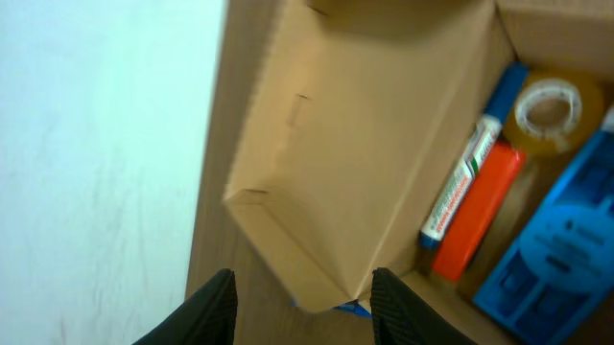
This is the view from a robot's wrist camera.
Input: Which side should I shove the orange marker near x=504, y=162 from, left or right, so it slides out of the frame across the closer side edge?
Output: left
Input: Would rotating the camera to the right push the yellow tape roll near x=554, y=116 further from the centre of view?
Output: no
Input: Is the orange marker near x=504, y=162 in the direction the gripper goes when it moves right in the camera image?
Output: yes
